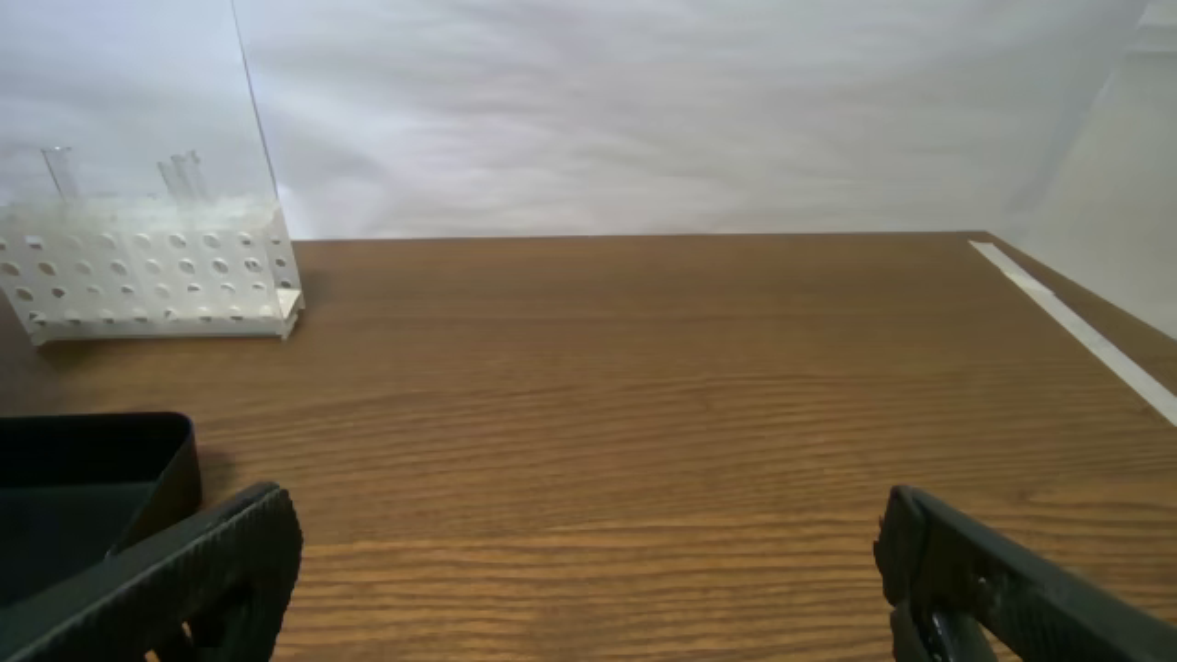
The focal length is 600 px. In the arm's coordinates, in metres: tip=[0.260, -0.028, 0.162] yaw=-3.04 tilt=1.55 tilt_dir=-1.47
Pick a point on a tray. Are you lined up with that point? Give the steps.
Tray: at (92, 467)
Where the gripper would land if lowered vertically: below the picture
Gap right in the picture ≈ -0.267 m
Gap up in the picture ≈ 0.172 m
Picture right, in the arm's axes = (cos(yaw), sin(yaw)) = (cos(-3.04), sin(-3.04)) = (-0.995, -0.101)
Picture up, in the arm's axes = (-sin(yaw), cos(yaw)) = (0.101, -0.995)
Move = gap right × picture right + gap up × picture up = -0.267 × (-0.995, -0.101) + 0.172 × (0.101, -0.995) = (0.283, -0.144) m
New position = tip + move = (0.260, -0.028) + (0.283, -0.144) = (0.543, -0.172) m
Length of the move = √(0.283² + (-0.144)²) = 0.318 m
Lined up (within 0.02 m)? 0.318 ≥ 0.02, so no
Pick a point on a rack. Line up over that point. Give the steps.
Rack: at (151, 271)
Where the gripper would land if lowered vertically: below the picture
Gap right in the picture ≈ -0.307 m
Gap up in the picture ≈ 0.311 m
Picture right, in the arm's axes = (cos(yaw), sin(yaw)) = (cos(-3.04), sin(-3.04)) = (-0.995, -0.101)
Picture up, in the arm's axes = (-sin(yaw), cos(yaw)) = (0.101, -0.995)
Move = gap right × picture right + gap up × picture up = -0.307 × (-0.995, -0.101) + 0.311 × (0.101, -0.995) = (0.337, -0.278) m
New position = tip + move = (0.260, -0.028) + (0.337, -0.278) = (0.597, -0.306) m
Length of the move = √(0.337² + (-0.278)²) = 0.437 m
Lined up to begin with (within 0.02 m)? 0.437 ≥ 0.02, so no
